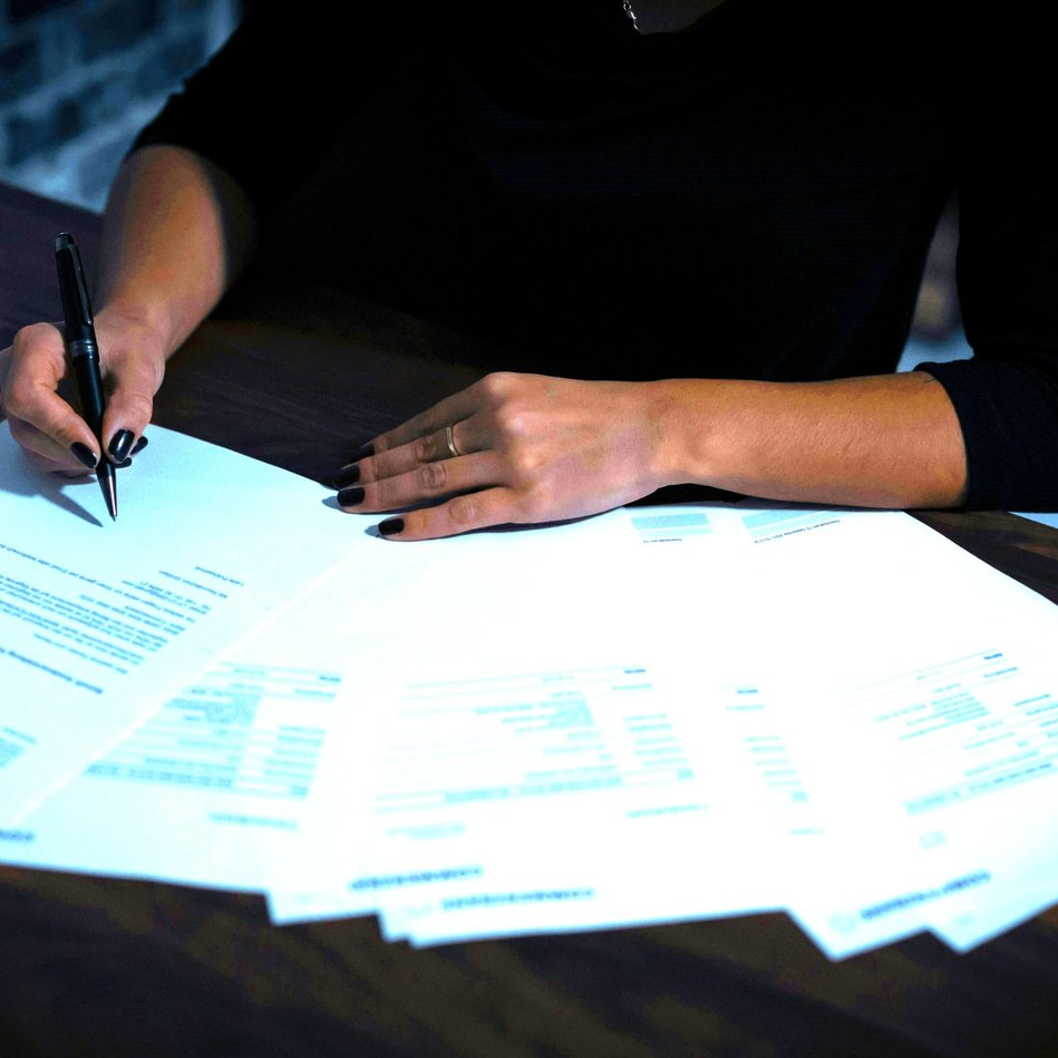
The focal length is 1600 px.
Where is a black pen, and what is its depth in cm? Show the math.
Position in the image: (84, 357)
Edge pixels: (61, 232), (115, 517)
Size in the image = √((115 - 61)² + (517 - 232)²) = 290 px
True size ≈ 13.3 cm
Depth = focal length × true size / size in the image = 1600 × 13.3 / 290 = 73.4 cm
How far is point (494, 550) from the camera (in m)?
0.70
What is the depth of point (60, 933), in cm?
53.1
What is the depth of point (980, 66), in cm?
78.7
